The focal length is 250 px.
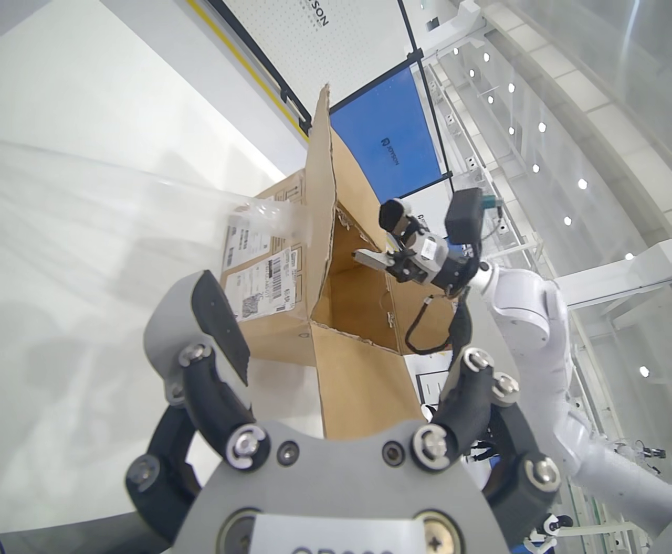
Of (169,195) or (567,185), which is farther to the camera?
(567,185)

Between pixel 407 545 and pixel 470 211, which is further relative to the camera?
pixel 470 211

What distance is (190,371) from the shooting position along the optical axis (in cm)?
7.4

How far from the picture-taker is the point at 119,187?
27.4cm

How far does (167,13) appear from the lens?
1.213 metres

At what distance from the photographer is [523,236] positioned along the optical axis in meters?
5.350

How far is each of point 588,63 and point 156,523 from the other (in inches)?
254.10

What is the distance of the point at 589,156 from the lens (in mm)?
4040

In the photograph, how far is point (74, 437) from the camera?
18.5 centimetres

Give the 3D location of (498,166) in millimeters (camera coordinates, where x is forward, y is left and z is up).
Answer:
(5798, -3680, 2611)

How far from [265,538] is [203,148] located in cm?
49.4

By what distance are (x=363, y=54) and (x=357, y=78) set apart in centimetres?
17.7

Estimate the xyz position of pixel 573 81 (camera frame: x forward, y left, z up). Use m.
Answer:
(3.920, -4.036, 3.424)

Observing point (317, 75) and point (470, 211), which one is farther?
point (317, 75)

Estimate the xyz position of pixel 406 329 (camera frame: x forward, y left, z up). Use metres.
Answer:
(0.512, -0.131, -0.108)

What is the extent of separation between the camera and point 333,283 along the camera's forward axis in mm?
621

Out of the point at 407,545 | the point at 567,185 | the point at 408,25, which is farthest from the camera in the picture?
the point at 567,185

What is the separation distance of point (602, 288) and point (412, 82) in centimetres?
437.6

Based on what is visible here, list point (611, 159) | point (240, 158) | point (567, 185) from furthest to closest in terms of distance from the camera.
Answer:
point (567, 185) → point (611, 159) → point (240, 158)

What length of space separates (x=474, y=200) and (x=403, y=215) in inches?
4.75

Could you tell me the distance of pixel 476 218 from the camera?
0.243 meters

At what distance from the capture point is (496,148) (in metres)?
5.801

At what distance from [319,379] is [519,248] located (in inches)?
250.37
